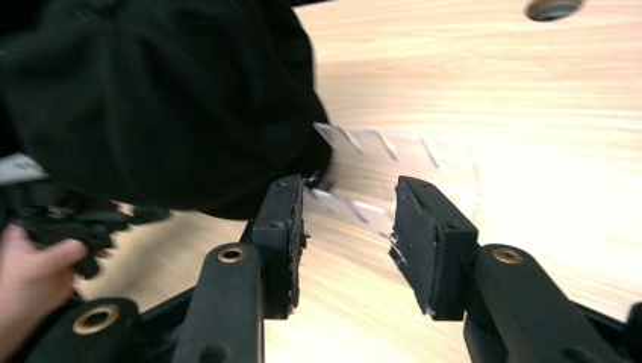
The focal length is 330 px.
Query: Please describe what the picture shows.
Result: The picture shows a black gripper open above a light wood-grain surface, with a clear slotted object, a dark fabric item resembling a cap, and part of a person's hand in view.
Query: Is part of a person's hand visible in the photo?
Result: Yes, part of a hand is visible at the left edge.
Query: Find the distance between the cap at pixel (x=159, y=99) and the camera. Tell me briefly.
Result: Close to 8.2 in.
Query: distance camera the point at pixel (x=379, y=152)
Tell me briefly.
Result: Depth: 12.3 in.
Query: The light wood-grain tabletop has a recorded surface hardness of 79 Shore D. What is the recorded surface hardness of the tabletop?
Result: 79 Shore D
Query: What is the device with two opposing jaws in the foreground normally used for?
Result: It is normally used for grasping and holding objects.
